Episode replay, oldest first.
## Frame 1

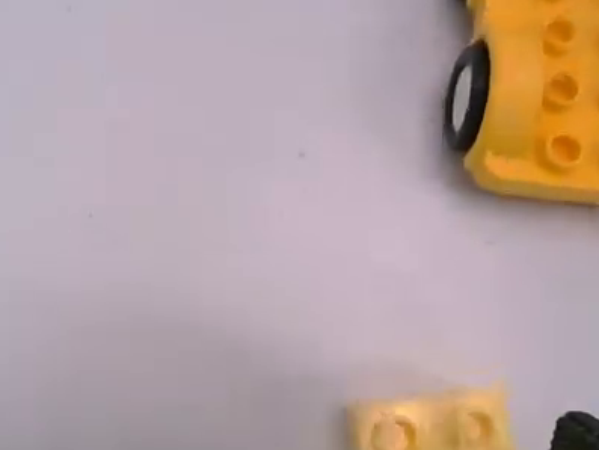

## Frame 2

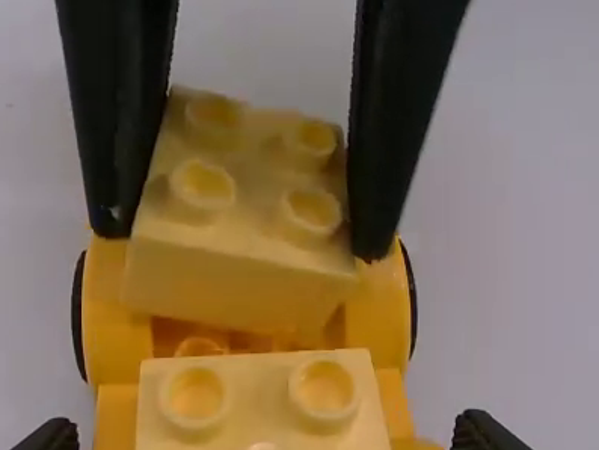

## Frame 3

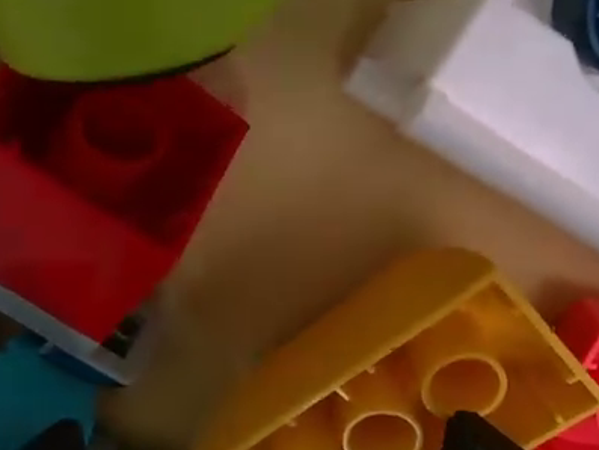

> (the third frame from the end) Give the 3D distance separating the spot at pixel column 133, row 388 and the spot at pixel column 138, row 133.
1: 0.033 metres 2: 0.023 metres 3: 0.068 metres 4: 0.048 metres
3: 0.068 metres
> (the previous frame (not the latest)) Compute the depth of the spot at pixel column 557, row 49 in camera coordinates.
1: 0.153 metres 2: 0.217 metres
2: 0.217 metres
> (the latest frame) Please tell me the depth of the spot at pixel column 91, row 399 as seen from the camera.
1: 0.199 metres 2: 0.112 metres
2: 0.112 metres
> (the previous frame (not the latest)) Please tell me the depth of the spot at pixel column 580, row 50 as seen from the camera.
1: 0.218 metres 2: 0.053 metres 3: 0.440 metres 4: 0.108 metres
1: 0.218 metres
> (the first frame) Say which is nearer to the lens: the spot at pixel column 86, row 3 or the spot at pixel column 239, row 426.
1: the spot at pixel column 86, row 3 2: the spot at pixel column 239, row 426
2: the spot at pixel column 239, row 426
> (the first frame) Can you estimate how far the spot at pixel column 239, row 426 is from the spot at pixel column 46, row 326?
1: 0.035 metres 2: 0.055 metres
2: 0.055 metres
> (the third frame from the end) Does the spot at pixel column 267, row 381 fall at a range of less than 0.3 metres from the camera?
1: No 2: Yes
2: Yes
